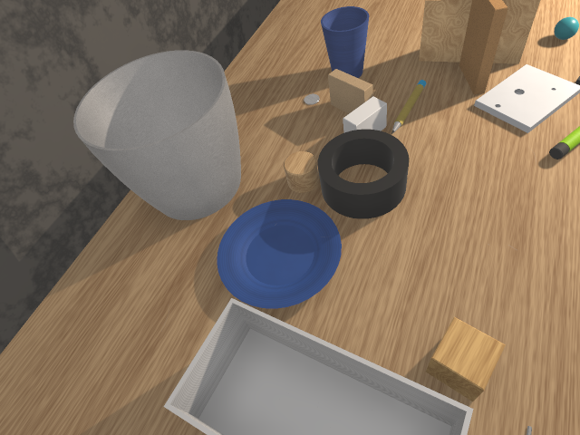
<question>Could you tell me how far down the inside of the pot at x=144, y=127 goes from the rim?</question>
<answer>6.0 inches</answer>
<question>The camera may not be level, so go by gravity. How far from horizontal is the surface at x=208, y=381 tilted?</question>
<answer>90°</answer>
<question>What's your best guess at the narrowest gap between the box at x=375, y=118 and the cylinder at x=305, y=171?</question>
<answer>2.8 inches</answer>
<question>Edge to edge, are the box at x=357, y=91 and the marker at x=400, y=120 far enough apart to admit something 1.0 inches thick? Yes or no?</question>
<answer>yes</answer>
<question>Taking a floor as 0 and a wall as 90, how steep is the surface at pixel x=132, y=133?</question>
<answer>81°</answer>
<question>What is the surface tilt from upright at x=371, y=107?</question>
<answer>89°</answer>
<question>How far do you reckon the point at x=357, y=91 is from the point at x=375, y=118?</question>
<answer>1.9 inches</answer>
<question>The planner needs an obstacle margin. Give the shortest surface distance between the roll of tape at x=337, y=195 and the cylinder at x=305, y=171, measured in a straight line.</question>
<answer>0.2 inches</answer>
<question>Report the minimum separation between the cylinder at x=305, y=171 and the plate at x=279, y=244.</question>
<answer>0.9 inches</answer>
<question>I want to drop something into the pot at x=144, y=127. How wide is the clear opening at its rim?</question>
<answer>6.8 inches</answer>
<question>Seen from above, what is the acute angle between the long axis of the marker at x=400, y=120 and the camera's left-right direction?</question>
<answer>59°</answer>
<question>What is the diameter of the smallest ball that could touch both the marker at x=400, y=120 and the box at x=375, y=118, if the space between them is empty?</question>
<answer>0.4 inches</answer>
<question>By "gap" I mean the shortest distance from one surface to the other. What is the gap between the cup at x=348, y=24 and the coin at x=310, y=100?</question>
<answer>1.9 inches</answer>
